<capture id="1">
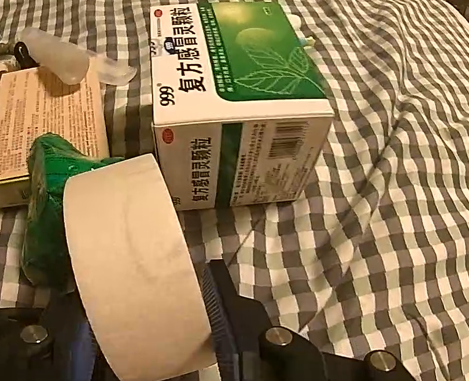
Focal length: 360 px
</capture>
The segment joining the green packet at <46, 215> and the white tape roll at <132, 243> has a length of 6 centimetres.
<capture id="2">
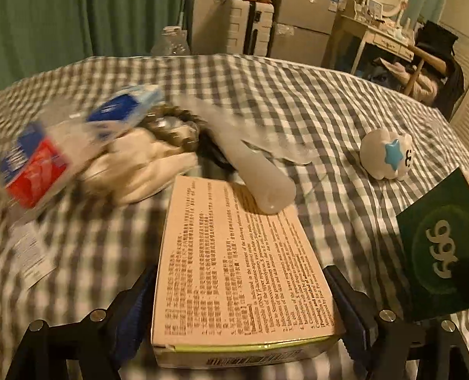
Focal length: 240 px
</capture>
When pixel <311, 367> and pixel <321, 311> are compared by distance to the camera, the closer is pixel <321, 311>.
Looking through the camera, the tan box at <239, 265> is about 9 centimetres away.
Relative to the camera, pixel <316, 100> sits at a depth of 27 centimetres.
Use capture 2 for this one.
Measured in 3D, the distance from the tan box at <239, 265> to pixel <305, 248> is 3 centimetres.
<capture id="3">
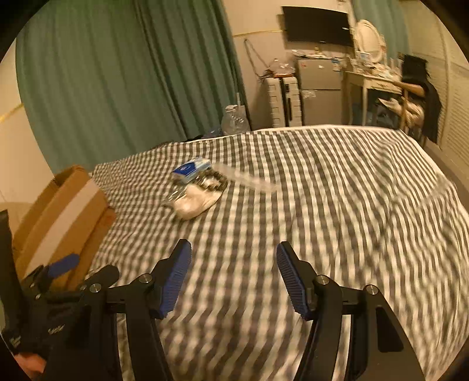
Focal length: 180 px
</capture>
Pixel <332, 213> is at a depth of 23 centimetres.
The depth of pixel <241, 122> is 143 centimetres.
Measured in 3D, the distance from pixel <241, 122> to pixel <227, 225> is 135 centimetres.
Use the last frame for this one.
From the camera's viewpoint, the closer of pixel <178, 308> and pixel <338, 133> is pixel <178, 308>.
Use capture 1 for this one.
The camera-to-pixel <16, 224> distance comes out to 17 centimetres.
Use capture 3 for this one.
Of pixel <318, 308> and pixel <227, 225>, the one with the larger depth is pixel <227, 225>.
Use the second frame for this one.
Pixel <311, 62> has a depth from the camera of 143 centimetres.
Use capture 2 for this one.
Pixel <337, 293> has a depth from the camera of 8 centimetres.
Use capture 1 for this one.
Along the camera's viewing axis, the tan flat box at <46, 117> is 19 centimetres out.
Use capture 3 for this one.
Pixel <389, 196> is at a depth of 21 centimetres.
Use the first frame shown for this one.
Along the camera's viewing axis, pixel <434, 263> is 18 centimetres out.
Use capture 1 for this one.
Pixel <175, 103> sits 14 centimetres from the camera.
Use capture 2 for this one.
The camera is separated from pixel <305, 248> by 10 centimetres.
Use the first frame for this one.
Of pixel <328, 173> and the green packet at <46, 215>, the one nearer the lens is the green packet at <46, 215>.
